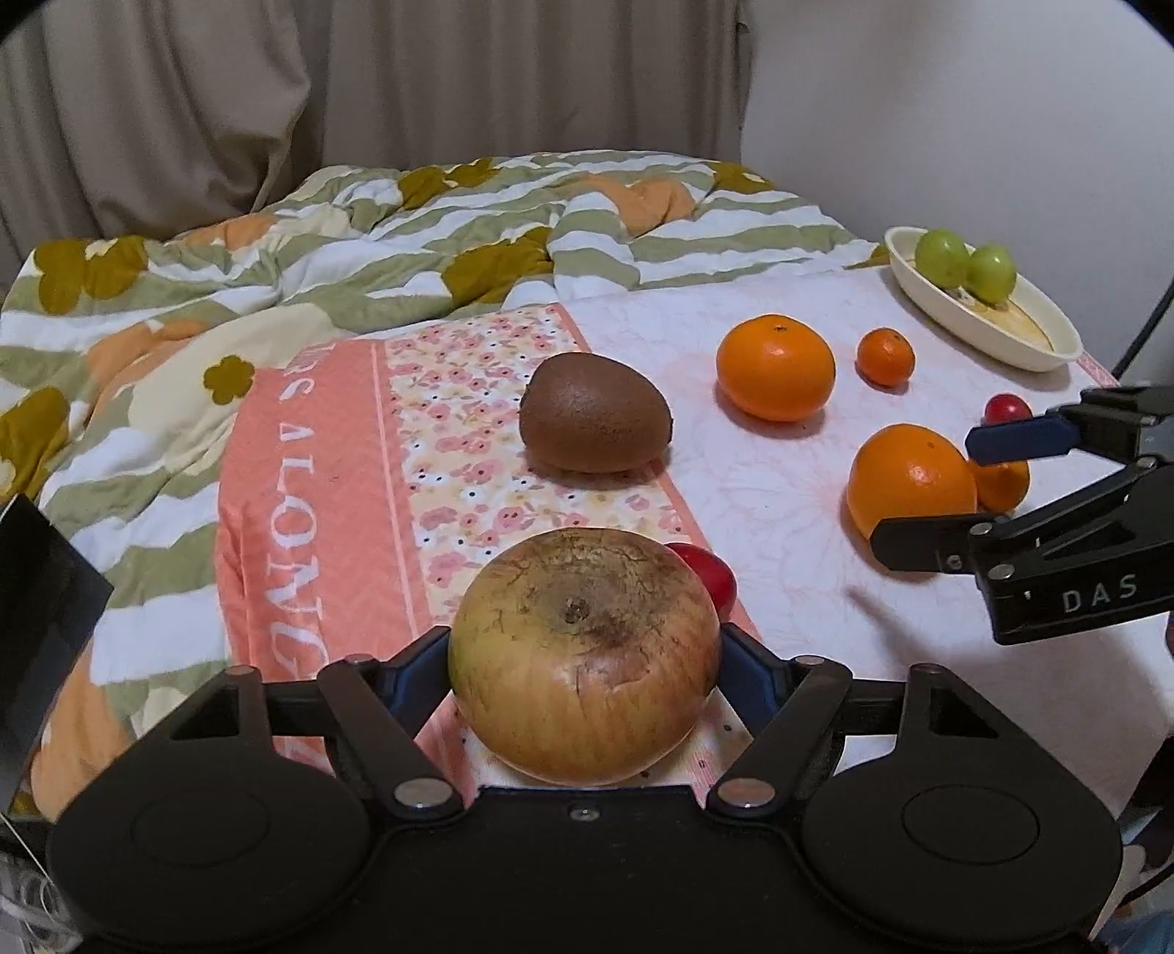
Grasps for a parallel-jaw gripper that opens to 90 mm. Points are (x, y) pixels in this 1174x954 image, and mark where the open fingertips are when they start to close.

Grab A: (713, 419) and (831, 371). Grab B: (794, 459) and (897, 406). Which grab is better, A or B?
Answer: A

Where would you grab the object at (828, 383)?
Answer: [[694, 391], [847, 407]]

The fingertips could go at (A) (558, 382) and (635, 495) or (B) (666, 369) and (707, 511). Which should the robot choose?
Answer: A

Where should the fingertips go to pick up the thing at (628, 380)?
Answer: [[503, 412], [699, 426]]

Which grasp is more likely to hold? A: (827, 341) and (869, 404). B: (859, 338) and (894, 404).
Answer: B

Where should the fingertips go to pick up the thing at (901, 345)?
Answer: [[833, 339], [930, 402]]

